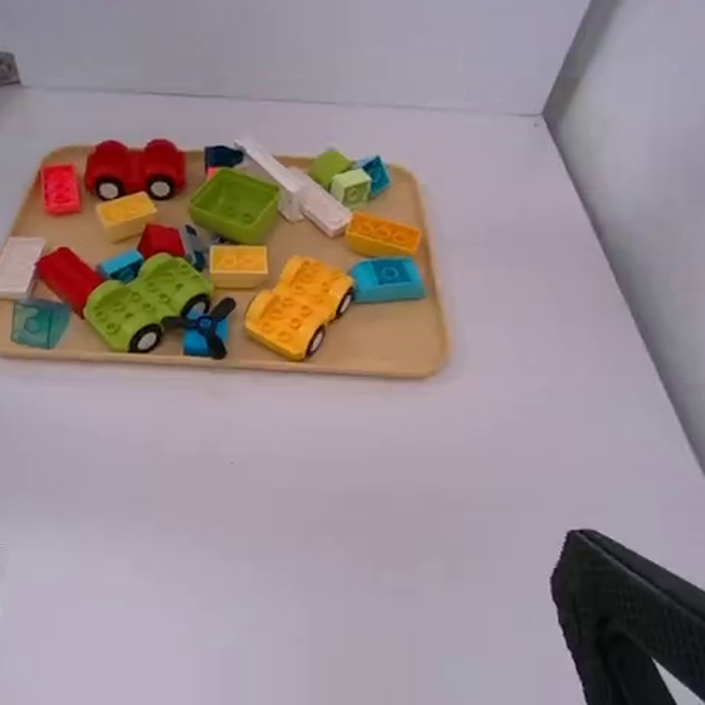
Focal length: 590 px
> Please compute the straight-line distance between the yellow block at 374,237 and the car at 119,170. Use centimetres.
24.7 cm
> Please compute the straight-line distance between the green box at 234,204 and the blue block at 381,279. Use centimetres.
15.2 cm
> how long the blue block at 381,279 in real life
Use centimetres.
5.9 cm
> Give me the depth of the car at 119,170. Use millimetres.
557 mm
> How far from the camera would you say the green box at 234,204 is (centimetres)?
54.0 cm
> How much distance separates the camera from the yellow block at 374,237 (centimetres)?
53.0 cm
